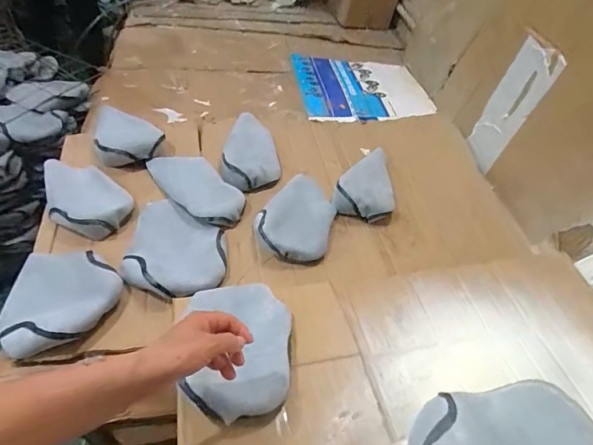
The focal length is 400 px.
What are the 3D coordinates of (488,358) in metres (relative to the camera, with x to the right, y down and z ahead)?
(0.315, 0.223, 0.662)

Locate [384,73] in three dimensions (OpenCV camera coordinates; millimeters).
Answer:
(341, -578, 1561)

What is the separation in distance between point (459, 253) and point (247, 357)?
71.0cm

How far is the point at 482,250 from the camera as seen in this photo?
3.621 ft

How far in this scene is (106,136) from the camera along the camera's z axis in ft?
3.399

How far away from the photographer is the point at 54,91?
1.408 m

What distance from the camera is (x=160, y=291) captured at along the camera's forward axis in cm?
75.7

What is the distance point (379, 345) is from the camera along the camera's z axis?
26.45 inches

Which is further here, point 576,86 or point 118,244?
point 576,86

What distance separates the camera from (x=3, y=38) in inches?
65.80

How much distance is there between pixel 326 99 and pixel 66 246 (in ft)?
3.068

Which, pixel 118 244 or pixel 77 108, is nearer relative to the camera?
pixel 118 244

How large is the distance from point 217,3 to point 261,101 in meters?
0.844

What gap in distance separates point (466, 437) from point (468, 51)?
4.204 feet

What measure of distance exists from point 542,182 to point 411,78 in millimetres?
622

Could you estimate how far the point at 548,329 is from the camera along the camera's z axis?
2.279 ft

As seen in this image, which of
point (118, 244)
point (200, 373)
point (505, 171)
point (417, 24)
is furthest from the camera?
point (417, 24)

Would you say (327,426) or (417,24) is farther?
(417,24)

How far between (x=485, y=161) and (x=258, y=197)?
0.686 m

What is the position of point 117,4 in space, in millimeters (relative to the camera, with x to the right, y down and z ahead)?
(-1073, -1304, 2409)

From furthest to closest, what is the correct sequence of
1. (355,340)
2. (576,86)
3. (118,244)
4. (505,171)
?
(505,171)
(576,86)
(118,244)
(355,340)

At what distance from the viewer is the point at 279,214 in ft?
3.062

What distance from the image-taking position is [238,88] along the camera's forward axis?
4.467 feet
